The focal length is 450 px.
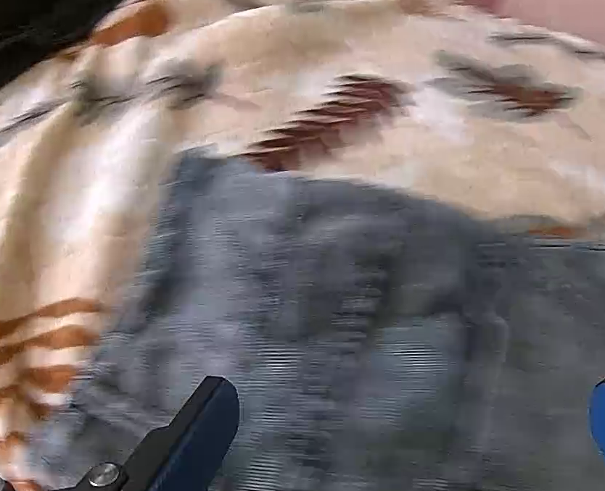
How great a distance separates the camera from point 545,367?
16.2 cm

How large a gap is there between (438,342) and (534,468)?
0.06 meters

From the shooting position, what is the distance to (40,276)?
0.680 ft

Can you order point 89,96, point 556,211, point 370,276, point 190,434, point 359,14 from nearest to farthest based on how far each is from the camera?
point 190,434
point 370,276
point 556,211
point 89,96
point 359,14

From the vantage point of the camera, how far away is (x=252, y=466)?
13.8cm

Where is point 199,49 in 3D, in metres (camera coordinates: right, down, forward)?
(-0.085, -0.147, 0.314)

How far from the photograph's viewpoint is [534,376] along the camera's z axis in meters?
0.16

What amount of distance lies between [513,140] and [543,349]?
19.6 cm

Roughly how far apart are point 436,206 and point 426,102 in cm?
16.2

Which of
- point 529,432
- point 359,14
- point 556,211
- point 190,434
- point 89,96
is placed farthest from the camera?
point 359,14

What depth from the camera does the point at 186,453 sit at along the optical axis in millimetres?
84

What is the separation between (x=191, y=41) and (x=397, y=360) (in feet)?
0.95

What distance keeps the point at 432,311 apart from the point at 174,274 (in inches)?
4.24

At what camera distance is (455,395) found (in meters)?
0.15

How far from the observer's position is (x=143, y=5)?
363 millimetres

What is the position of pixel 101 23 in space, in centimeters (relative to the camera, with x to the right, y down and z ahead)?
(-20.1, -20.4, 35.5)

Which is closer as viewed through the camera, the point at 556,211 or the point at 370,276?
the point at 370,276

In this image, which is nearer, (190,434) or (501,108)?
(190,434)

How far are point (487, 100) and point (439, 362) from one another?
271 mm

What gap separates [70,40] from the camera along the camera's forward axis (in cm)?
35.8

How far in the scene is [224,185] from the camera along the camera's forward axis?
0.654 ft

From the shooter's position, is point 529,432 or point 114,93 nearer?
point 529,432

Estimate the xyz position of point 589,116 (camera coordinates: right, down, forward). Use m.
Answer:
(0.264, -0.127, 0.345)
